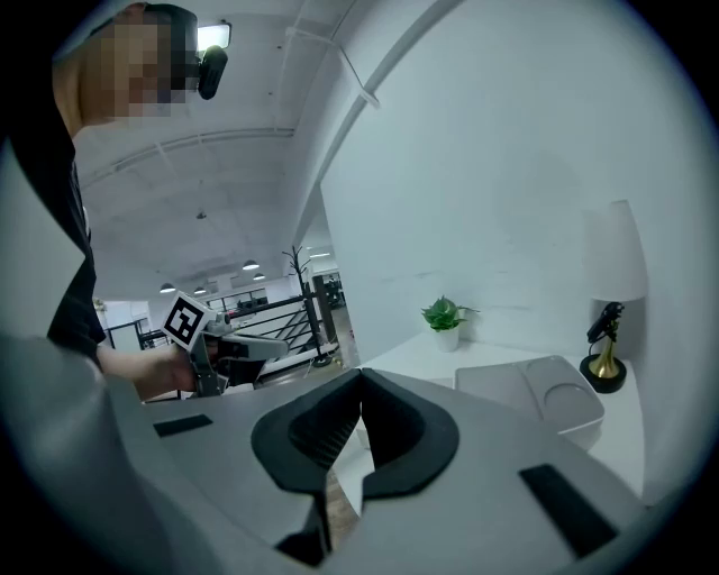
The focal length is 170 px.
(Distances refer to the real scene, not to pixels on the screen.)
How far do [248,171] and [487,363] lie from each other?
162.48 inches

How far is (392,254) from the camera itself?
90.4 cm

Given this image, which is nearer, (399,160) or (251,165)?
(399,160)

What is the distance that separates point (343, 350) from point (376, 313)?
182.6 centimetres

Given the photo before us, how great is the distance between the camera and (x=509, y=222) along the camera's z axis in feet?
1.294

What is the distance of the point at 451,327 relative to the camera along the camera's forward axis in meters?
0.534

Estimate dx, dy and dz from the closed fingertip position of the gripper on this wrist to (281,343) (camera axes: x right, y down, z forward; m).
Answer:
(-0.123, 0.039, 0.143)

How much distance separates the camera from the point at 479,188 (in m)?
0.442

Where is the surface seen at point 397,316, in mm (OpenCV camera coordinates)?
(210, 179, 990)

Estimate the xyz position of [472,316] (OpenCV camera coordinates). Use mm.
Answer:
(420, 114, 572)

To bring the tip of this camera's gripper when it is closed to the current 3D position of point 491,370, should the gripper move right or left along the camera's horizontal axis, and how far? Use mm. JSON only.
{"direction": "right", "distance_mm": 292}

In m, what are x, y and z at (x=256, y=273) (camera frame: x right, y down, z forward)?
(-3.297, -0.401, 4.779)

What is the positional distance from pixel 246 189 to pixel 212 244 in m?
2.485

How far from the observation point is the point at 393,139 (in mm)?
674

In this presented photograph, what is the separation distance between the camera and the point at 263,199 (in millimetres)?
3538

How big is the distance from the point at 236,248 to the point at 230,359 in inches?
230.68

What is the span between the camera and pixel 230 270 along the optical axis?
14.786ft

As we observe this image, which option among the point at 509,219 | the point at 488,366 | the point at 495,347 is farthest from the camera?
the point at 495,347

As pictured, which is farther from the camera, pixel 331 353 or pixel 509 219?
pixel 331 353

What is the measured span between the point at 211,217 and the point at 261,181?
65.84 inches

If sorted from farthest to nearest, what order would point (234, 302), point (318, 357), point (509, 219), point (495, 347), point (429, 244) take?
1. point (234, 302)
2. point (318, 357)
3. point (429, 244)
4. point (495, 347)
5. point (509, 219)

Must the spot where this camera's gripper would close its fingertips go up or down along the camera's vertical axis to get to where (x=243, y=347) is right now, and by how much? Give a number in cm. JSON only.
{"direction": "down", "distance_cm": 3.7}

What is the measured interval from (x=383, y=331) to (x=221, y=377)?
105.0 cm

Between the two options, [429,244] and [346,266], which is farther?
[346,266]

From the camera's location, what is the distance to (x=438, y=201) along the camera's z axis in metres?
0.590

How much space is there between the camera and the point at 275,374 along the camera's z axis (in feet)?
7.431

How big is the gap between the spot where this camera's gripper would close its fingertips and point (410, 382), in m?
0.039
